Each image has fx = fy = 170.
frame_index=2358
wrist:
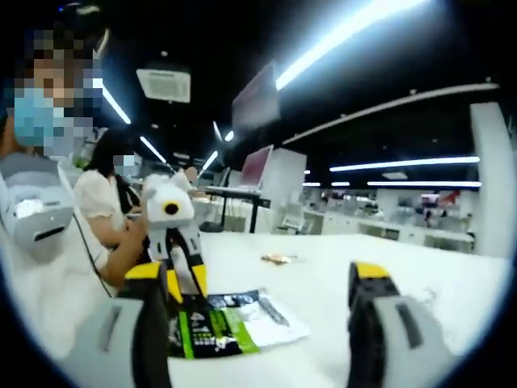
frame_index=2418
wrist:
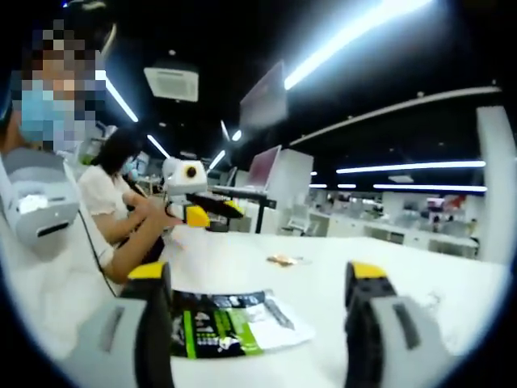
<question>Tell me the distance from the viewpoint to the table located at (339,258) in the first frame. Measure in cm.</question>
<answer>47.8 centimeters</answer>
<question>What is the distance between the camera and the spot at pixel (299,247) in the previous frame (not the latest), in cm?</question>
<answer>58.0 centimeters</answer>
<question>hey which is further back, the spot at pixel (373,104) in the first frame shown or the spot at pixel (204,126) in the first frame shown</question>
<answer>the spot at pixel (204,126) in the first frame shown</answer>
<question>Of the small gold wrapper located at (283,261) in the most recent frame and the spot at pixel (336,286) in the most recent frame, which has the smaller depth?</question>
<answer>the spot at pixel (336,286) in the most recent frame</answer>
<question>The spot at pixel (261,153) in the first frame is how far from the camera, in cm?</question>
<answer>92.2 centimeters</answer>
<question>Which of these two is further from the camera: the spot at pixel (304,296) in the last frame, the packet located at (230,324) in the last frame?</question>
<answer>the spot at pixel (304,296) in the last frame</answer>
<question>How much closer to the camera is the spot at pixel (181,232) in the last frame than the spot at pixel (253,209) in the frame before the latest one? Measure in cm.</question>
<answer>50.6 centimeters</answer>
